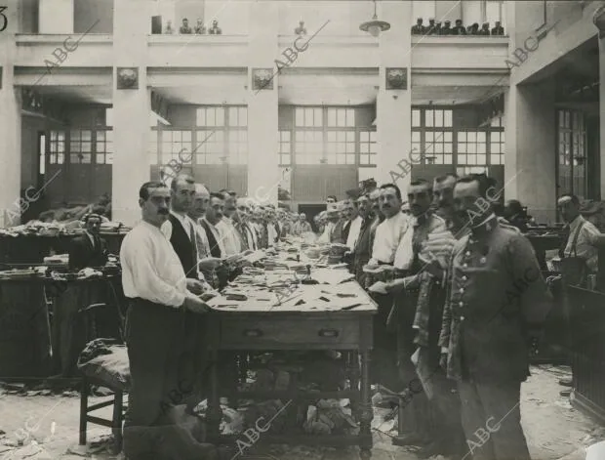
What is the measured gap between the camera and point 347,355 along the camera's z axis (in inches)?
192

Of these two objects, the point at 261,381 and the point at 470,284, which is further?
the point at 261,381

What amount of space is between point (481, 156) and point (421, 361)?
616 inches

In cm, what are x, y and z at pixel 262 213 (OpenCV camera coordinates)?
(-83, -34, 1107)

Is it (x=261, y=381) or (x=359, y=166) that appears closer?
(x=261, y=381)

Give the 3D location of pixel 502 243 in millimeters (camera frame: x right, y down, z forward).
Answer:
(1013, 69, 2736)

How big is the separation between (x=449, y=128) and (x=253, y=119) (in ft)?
24.7

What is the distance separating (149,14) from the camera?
1383 centimetres

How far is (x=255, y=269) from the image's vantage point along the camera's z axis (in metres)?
5.80

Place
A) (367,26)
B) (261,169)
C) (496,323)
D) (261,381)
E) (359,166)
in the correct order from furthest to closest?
1. (359,166)
2. (261,169)
3. (367,26)
4. (261,381)
5. (496,323)

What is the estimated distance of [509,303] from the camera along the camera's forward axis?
2.70 meters

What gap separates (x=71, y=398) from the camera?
4633mm

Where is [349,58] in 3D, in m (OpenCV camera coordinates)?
(1.22, -4.42, 13.87)

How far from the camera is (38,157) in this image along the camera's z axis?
18.1 meters

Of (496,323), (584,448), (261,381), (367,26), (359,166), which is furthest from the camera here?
(359,166)

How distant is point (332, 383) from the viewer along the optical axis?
148 inches

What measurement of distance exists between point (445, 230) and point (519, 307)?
113cm

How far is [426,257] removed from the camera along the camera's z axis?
3.40m

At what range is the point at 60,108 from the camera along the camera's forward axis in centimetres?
1825

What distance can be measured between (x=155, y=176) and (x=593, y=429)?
52.4ft

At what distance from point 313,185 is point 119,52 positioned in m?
7.40

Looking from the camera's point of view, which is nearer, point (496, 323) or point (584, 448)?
point (496, 323)

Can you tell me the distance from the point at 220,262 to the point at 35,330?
1896 millimetres
